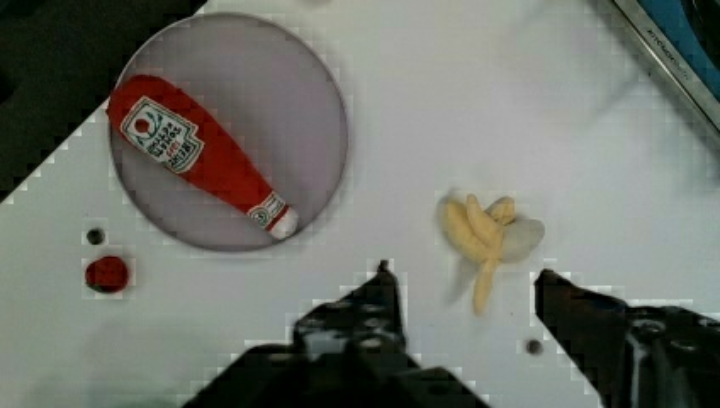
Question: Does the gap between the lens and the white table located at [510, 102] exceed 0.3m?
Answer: Yes.

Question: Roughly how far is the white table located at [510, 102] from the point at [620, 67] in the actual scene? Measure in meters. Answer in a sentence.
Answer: Between the white table located at [510, 102] and the point at [620, 67], the distance is 0.131m.

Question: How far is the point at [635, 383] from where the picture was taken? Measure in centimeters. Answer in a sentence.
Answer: The point at [635, 383] sits 12.0cm from the camera.

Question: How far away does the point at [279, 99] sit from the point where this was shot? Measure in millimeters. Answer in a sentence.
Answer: Measured from the camera, the point at [279, 99] is 573mm away.

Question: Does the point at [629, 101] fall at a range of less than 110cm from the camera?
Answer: Yes.

